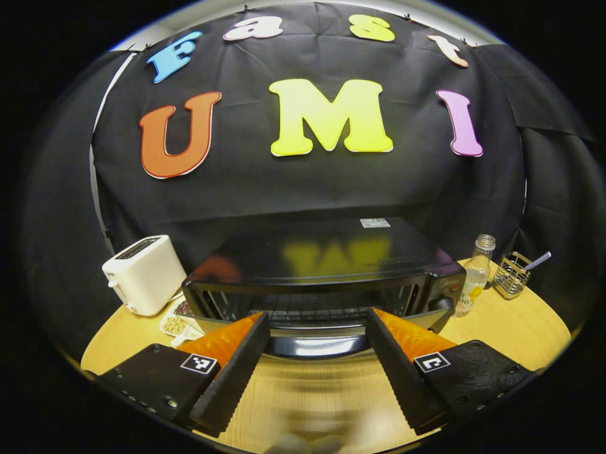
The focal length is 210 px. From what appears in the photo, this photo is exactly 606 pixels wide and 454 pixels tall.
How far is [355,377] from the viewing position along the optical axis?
0.205m

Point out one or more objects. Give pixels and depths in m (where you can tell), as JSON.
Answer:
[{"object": "round wooden table", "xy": [321, 391]}, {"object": "wire rack", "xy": [321, 308]}, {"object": "white toaster", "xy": [144, 274]}, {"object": "black electric oven", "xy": [321, 258], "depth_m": 0.224}, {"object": "clear bottle", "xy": [476, 274]}, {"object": "wire holder", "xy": [510, 274]}]

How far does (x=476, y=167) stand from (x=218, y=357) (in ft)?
2.676

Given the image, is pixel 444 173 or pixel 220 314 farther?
pixel 444 173

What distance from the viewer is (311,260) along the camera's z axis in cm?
22.1

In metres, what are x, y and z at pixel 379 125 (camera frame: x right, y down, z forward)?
(0.211, -0.331, 0.478)

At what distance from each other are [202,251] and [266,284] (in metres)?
0.472

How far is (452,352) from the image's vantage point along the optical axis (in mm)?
56

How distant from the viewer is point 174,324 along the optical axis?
30.5cm

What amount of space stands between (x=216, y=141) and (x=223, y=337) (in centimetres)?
56.7

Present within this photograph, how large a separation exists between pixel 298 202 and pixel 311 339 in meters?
0.422

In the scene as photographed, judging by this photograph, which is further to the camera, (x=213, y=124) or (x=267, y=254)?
(x=213, y=124)

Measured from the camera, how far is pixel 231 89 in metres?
0.456

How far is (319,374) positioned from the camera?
0.721ft

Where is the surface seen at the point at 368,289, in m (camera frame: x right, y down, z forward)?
(0.060, 0.066, 0.172)

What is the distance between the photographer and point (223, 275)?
0.203 meters

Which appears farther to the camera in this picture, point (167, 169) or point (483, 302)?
point (167, 169)

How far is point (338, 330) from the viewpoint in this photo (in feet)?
0.476
